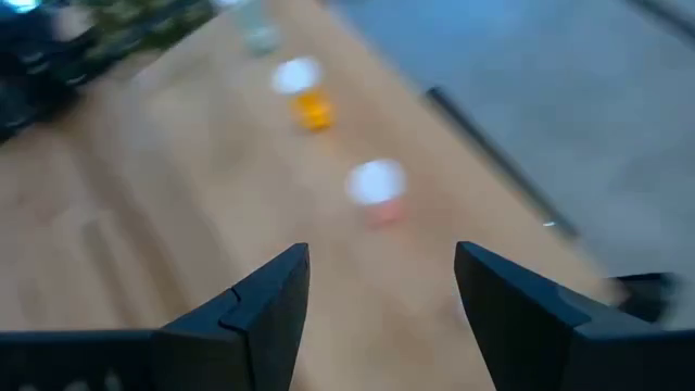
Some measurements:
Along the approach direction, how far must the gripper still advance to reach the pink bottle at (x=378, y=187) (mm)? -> The pink bottle at (x=378, y=187) is 94 mm ahead.
